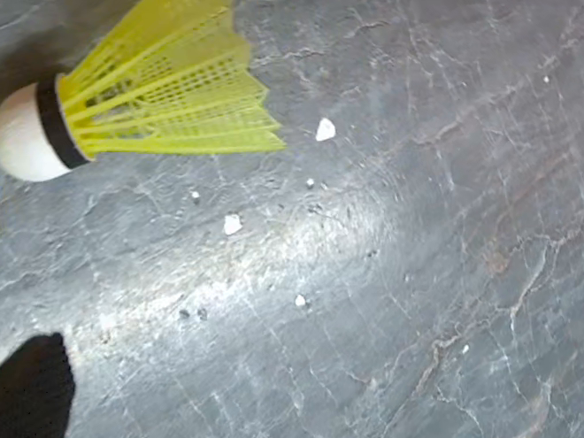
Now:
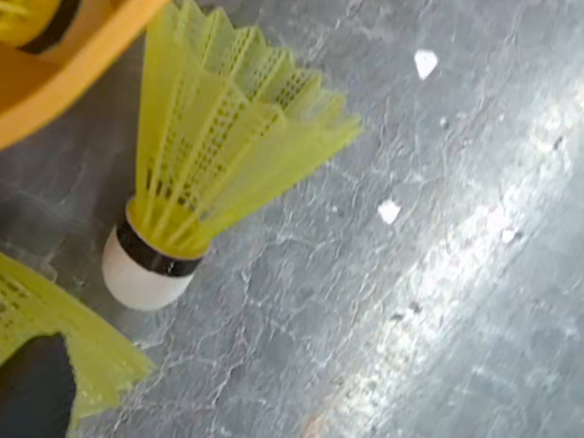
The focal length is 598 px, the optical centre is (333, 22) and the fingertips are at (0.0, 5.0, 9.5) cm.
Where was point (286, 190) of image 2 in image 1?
[171, 153]
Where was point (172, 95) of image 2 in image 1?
[182, 23]
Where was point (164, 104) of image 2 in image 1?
[168, 28]
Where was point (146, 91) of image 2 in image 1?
[142, 5]
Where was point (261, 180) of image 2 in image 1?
[183, 134]
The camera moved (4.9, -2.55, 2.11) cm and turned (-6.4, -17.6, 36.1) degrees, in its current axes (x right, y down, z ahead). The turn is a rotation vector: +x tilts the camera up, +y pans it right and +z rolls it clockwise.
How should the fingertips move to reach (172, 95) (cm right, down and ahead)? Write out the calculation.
Match in image 1: (182, 23)
Lens distortion: small
With the camera's turn undone = (182, 23) rotated by (6.4, 17.6, -36.1) degrees = (366, -8)
Shift in x = 366 - 172 = 194 px
Pixels from centre = 366 - 333 = 33 px
Depth = (focal length * move right - pixels from centre * move ahead) / shift = (598 * 4.9 - 33 * 2.11) / 194 = (2930.2 - 69.63) / 194 = 2860.57 / 194 = 14.7 cm
Right of the camera = (x - centre x) * depth / focal length = (172 - 333) * 14.7 / 598 = -4.0 cm
Down from the camera = (y - centre y) * depth / focal length = (95 - 22) * 14.7 / 598 = 1.8 cm
Offset = (right, down, depth) - fingertips = (-4.0, 1.8, 14.7) - (0.0, 5.0, 9.5) = (-4.0, -3.2, 5.2) cm
Would closing now pinch that exact spot? no
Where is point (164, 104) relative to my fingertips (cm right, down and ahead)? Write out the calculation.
Match in image 1: (168, 28)
Lens distortion: small
With the camera's turn undone = (168, 28) rotated by (6.4, 17.6, -36.1) degrees = (358, 3)
Shift in x = 358 - 164 = 194 px
Pixels from centre = 358 - 333 = 25 px
Depth = (focal length * move right - pixels from centre * move ahead) / shift = (598 * 4.9 - 25 * 2.11) / 194 = (2930.2 - 52.75) / 194 = 2877.45 / 194 = 14.8 cm
Right of the camera = (x - centre x) * depth / focal length = (164 - 333) * 14.8 / 598 = -4.2 cm
Down from the camera = (y - centre y) * depth / focal length = (104 - 22) * 14.8 / 598 = 2.0 cm
Offset = (right, down, depth) - fingertips = (-4.2, 2.0, 14.8) - (0.0, 5.0, 9.5) = (-4.2, -3.0, 5.3) cm
Would closing now pinch that exact spot? no
